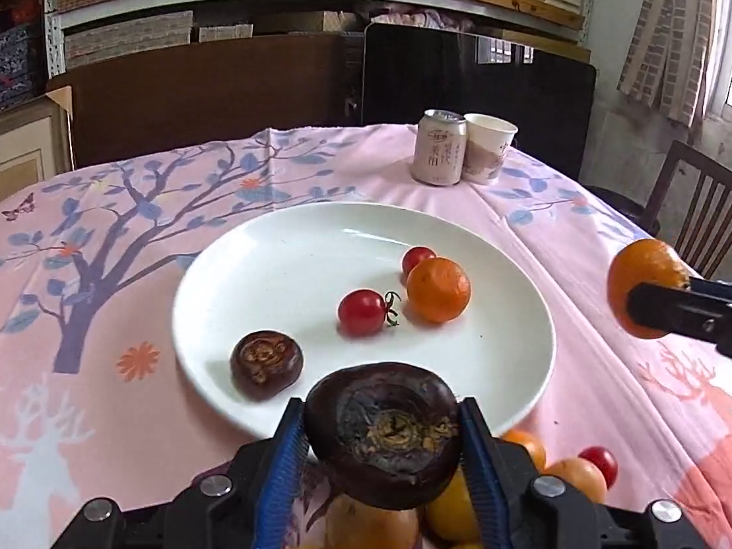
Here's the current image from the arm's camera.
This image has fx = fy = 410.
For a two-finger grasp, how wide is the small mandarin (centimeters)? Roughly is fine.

About 5 cm

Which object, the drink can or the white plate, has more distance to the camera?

The drink can

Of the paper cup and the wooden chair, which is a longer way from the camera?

The wooden chair

